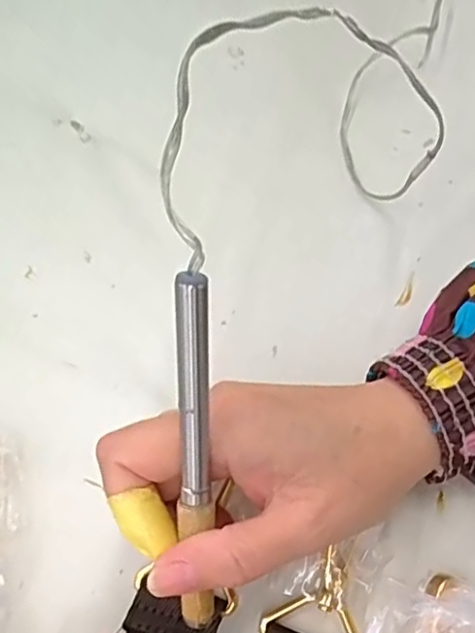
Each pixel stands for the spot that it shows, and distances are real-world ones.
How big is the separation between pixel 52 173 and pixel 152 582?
257mm

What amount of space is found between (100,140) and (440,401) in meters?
0.251

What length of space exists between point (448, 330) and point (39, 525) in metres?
0.187

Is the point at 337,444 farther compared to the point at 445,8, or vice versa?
the point at 445,8

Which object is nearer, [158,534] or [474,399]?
[158,534]

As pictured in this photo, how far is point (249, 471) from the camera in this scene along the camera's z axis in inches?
7.80

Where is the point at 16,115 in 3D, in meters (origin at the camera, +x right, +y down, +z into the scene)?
(-0.116, -0.101, 0.408)

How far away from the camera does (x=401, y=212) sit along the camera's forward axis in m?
0.344

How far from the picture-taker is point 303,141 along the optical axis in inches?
14.43

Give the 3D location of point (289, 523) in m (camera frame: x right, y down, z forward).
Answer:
(0.016, 0.067, 0.191)

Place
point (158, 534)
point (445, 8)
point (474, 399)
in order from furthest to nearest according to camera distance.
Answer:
point (445, 8) > point (474, 399) > point (158, 534)

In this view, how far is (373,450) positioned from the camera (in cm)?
20.7

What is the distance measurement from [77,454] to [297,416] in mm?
121

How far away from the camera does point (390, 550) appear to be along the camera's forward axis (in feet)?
0.756

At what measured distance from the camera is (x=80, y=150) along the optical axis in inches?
15.32

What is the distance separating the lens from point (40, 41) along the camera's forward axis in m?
0.430

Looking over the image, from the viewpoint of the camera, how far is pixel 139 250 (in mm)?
338

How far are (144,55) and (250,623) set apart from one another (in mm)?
318

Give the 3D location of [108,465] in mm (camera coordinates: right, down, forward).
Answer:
(-40, 48, 198)

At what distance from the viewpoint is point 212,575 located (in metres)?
0.185

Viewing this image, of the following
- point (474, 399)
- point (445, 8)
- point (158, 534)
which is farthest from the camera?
point (445, 8)

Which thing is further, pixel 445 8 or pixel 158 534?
pixel 445 8

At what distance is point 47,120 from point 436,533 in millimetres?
310
